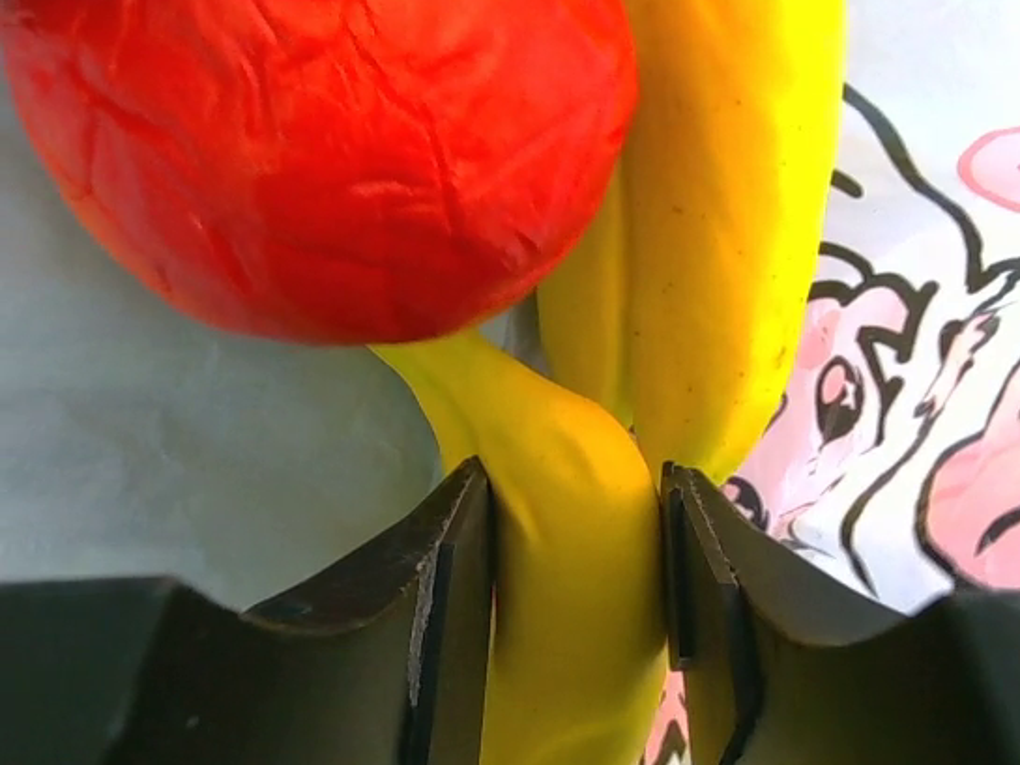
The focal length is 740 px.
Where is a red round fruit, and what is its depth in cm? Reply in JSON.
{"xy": [326, 143], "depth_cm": 8.1}
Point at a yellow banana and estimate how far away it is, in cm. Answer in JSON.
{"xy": [581, 636], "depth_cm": 12.1}
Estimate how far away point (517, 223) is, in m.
0.092
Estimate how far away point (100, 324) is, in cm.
10.9
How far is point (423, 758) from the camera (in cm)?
8.1
